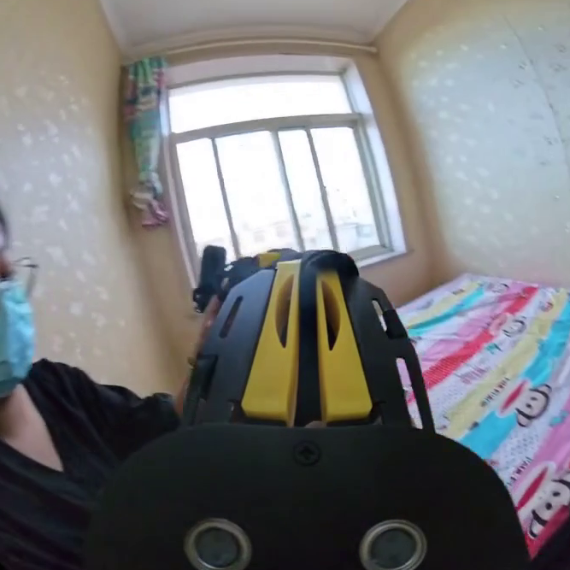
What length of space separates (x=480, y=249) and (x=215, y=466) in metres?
2.08

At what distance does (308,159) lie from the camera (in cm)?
196.8

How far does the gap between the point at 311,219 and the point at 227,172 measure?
0.83m

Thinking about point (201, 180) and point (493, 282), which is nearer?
point (493, 282)

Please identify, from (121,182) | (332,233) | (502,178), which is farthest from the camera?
(332,233)

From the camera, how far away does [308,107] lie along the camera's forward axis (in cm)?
192.0

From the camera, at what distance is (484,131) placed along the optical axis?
3.445ft

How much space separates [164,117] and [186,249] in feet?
3.81

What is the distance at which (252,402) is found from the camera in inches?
2.52

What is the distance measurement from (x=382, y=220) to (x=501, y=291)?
1.26 m

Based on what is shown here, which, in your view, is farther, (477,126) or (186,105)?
(186,105)

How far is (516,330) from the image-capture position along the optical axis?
80.2 cm

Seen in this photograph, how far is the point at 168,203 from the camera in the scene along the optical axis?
1644mm

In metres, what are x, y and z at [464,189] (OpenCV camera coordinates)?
(1.375, -0.722, 1.422)

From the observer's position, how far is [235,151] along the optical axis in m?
1.85

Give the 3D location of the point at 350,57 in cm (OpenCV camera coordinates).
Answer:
(60.5, -222.6, 163.4)

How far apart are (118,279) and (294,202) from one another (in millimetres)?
1474

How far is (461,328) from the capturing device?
1.03 m

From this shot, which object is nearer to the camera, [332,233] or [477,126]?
[477,126]

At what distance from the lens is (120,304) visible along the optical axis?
1.24 metres

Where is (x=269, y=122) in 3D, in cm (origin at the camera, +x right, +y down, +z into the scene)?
(-16.3, -145.2, 185.7)

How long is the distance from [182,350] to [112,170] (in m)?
1.44

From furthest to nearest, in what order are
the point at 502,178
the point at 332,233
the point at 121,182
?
the point at 332,233 → the point at 121,182 → the point at 502,178
